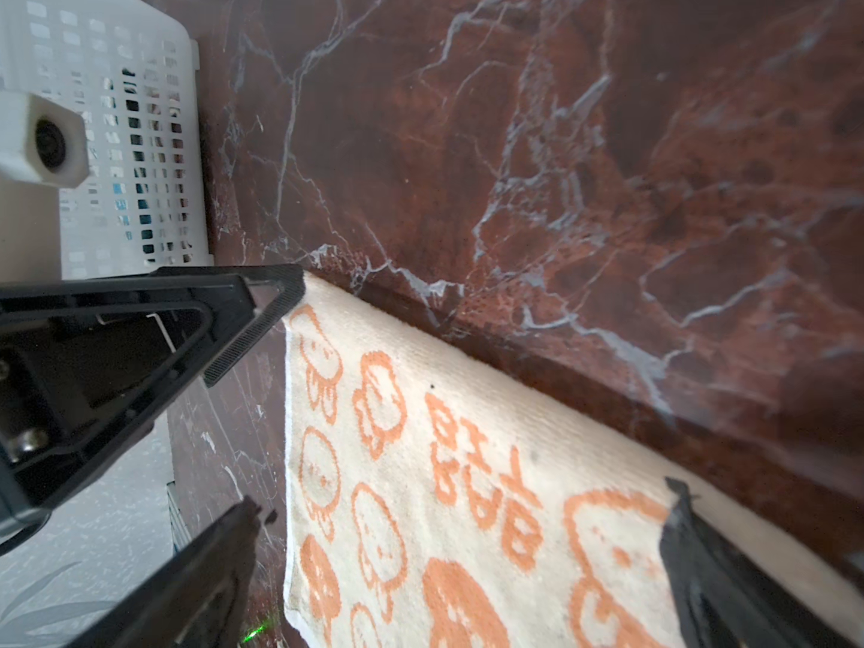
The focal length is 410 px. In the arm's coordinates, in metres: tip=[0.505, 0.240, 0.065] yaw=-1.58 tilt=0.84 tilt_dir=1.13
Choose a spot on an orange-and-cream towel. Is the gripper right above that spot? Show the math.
Orange-and-cream towel: pixel (478, 511)
Going straight down, the gripper lands at: (546, 451)
Offset right in the image ≈ -0.029 m
Offset up in the image ≈ -0.034 m
Image right, in the arm's axes = (cos(yaw), sin(yaw)) = (cos(-1.58), sin(-1.58)) = (-0.009, -1.000)
Image up, in the arm's axes = (-sin(yaw), cos(yaw)) = (1.000, -0.009)
Move = offset right * image right + offset up * image up = -0.029 * (-0.009, -1.000) + (-0.034) * (1.000, -0.009) = (-0.034, 0.029) m
Target = tip + move = (0.505, 0.240) + (-0.034, 0.029) = (0.471, 0.269) m
Distance to move = sqrt((-0.034)^2 + 0.029^2) = 0.045 m
Lined up (within 0.02 m)? 0.045 >= 0.02, so no
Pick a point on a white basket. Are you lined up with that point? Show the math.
White basket: pixel (94, 52)
Going straight down, the gripper lands at: (546, 451)
Offset right in the image ≈ -0.291 m
Offset up in the image ≈ 0.164 m
Image right, in the arm's axes = (cos(yaw), sin(yaw)) = (cos(-1.58), sin(-1.58)) = (-0.009, -1.000)
Image up, in the arm's axes = (-sin(yaw), cos(yaw)) = (1.000, -0.009)
Move = offset right * image right + offset up * image up = -0.291 * (-0.009, -1.000) + 0.164 * (1.000, -0.009) = (0.167, 0.290) m
Target = tip + move = (0.505, 0.240) + (0.167, 0.290) = (0.672, 0.530) m
Distance to move = sqrt(0.167^2 + 0.290^2) = 0.335 m
Lined up (within 0.02 m)? 0.335 >= 0.02, so no
